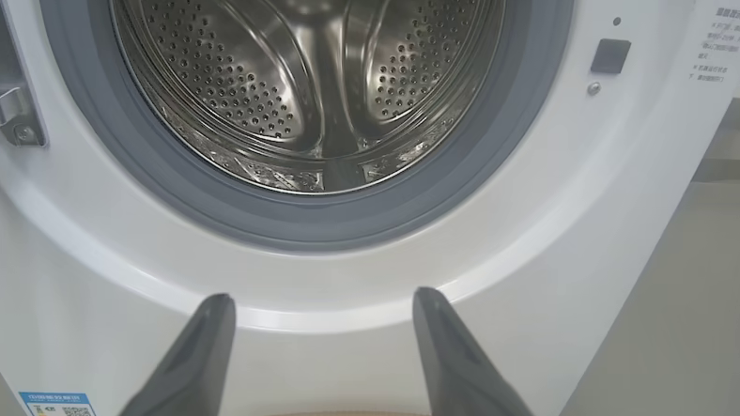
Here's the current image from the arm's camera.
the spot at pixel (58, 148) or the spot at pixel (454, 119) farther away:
spot at pixel (454, 119)
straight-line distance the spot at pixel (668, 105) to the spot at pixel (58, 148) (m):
0.423
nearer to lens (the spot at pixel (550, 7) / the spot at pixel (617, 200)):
spot at pixel (550, 7)
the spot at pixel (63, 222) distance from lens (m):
0.333
